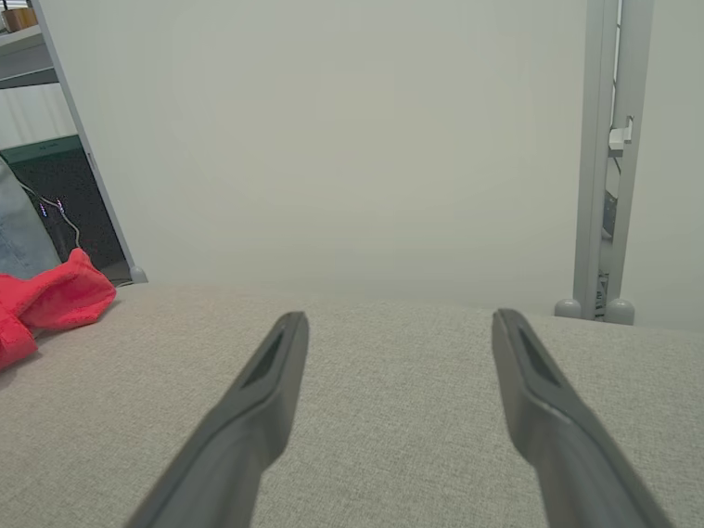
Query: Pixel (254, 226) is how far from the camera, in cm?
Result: 92.8 cm
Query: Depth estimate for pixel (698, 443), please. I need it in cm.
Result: 23.9 cm
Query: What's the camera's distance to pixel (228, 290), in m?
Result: 0.598 m
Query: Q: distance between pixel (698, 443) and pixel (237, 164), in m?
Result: 0.824 m
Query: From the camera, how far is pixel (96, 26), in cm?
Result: 91.6 cm
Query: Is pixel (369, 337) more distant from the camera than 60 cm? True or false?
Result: false
